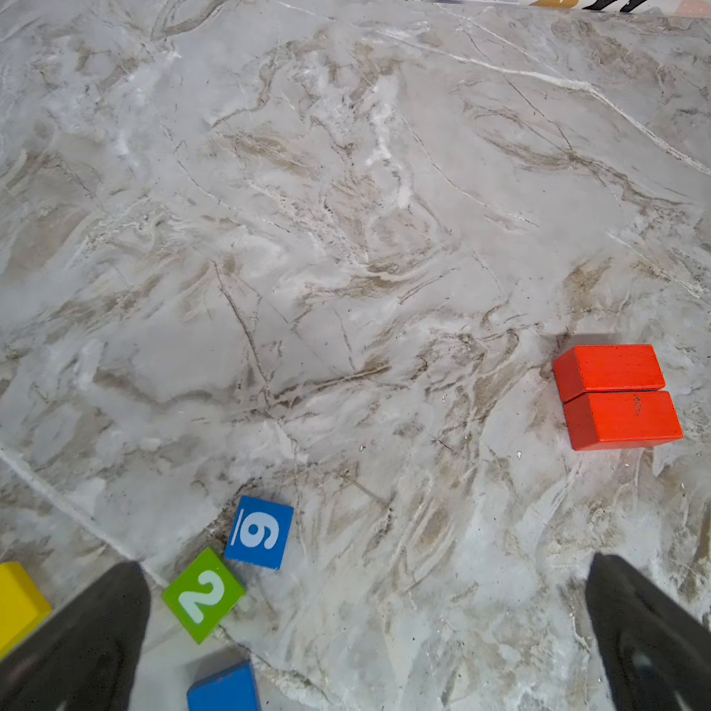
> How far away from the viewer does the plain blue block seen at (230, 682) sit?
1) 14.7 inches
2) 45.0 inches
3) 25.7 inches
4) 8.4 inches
4
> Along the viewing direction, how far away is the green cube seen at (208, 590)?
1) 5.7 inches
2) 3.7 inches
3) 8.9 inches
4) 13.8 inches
3
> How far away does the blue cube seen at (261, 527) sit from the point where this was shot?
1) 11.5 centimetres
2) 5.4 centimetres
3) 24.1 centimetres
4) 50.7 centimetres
3
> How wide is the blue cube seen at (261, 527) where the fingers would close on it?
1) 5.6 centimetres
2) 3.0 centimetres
2
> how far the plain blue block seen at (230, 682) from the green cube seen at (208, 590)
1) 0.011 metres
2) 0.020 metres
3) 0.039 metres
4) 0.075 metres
3
